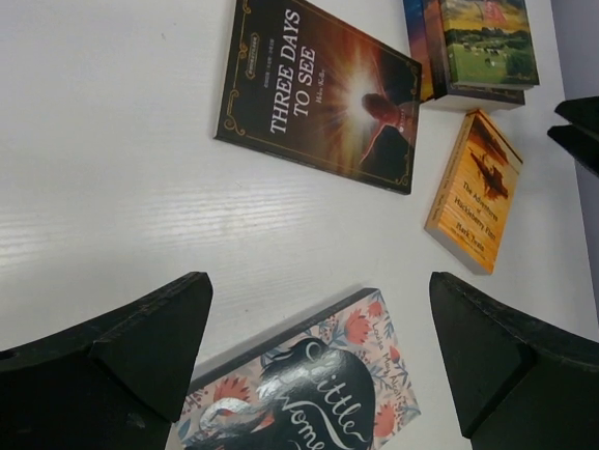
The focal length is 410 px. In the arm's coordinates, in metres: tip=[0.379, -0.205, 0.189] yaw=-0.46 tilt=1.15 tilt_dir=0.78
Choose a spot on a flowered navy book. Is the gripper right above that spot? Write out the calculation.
Flowered navy book: pixel (316, 398)
Going straight down, the gripper lands at: (186, 289)
Gap right in the picture ≈ 0.100 m
Gap up in the picture ≈ -0.084 m
Picture right, in the arm's axes = (cos(yaw), sin(yaw)) = (cos(-0.46), sin(-0.46)) = (0.896, -0.444)
Picture up, in the arm's axes = (-sin(yaw), cos(yaw)) = (0.444, 0.896)
Move = gap right · picture right + gap up · picture up = 0.100 · (0.896, -0.444) + (-0.084) · (0.444, 0.896) = (0.052, -0.120) m
Target = tip + move = (0.379, -0.205) + (0.052, -0.120) = (0.431, -0.325) m
Length of the move = √(0.052² + (-0.120)²) = 0.131 m
Lined up (within 0.02 m)? 0.131 ≥ 0.02, so no
